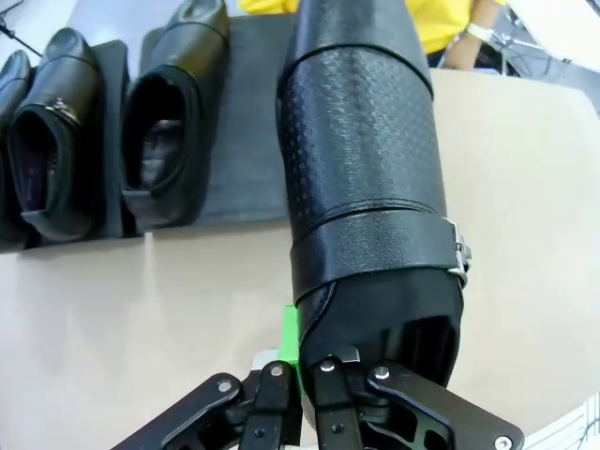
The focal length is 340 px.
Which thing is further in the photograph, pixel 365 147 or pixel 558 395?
pixel 558 395

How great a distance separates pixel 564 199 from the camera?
44.9 centimetres

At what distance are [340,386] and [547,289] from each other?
1.541 feet

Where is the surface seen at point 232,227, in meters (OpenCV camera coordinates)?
(-0.084, -0.004, 0.401)

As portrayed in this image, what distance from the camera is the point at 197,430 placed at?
8.1 centimetres

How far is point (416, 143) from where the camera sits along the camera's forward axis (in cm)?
12.7

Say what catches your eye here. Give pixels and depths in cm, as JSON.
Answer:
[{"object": "stand", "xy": [246, 141], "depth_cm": 34.5}]

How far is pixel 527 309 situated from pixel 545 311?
0.04m

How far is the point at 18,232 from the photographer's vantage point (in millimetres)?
281

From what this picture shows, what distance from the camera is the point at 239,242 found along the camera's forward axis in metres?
0.40

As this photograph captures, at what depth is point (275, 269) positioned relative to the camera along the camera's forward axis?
39.0 cm

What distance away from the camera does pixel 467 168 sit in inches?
17.58

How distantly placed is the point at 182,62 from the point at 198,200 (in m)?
0.13

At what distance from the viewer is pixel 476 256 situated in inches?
16.18

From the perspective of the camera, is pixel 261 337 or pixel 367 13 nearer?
pixel 367 13

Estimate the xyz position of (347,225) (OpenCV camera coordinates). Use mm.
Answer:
(15, -2, 113)

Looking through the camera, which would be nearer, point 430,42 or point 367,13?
point 367,13

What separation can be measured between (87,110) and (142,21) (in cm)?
171.3
